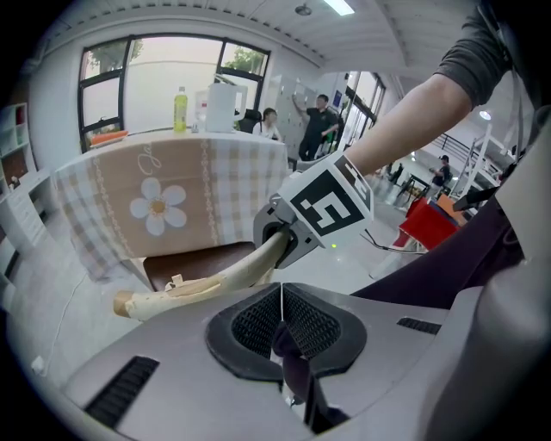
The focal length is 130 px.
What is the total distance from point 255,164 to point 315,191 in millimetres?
386

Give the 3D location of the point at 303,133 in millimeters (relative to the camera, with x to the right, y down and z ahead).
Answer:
(536, -1798, 2431)

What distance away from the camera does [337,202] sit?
10.5cm

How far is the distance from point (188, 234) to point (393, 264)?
177.7cm

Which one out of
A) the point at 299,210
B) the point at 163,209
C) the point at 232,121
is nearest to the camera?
the point at 299,210

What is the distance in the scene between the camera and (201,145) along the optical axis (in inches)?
12.23

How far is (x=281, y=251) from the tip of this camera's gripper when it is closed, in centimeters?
9.3

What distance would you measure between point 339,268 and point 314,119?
94.70 inches

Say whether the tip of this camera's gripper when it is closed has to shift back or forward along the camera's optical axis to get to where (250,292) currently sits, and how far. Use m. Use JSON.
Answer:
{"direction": "back", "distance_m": 0.022}

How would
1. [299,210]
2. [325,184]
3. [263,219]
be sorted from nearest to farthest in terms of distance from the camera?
1. [325,184]
2. [299,210]
3. [263,219]

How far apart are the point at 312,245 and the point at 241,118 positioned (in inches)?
26.96

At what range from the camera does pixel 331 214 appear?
115mm

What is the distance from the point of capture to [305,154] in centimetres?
238.4

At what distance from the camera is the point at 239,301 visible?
0.074 metres

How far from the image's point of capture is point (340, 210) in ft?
0.353

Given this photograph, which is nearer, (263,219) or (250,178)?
(263,219)

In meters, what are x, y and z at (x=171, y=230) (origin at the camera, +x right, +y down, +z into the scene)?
(-0.374, 0.042, 0.384)

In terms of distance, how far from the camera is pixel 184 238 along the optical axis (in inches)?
16.73

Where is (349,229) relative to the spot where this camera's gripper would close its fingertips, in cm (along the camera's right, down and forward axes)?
(5.9, -4.3, 0.2)

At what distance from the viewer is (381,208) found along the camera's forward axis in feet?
7.619

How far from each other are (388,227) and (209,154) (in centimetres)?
246.8

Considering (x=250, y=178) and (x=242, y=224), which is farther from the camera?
(x=242, y=224)

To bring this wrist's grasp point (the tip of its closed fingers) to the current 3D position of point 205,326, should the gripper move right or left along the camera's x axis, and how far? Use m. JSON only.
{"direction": "left", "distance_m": 0.044}

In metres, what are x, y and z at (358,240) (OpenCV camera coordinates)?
(0.917, 0.255, 1.336)

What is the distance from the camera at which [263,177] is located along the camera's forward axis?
0.484 meters

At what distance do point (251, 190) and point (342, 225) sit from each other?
41.7 centimetres

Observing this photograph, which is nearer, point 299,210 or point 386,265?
point 299,210
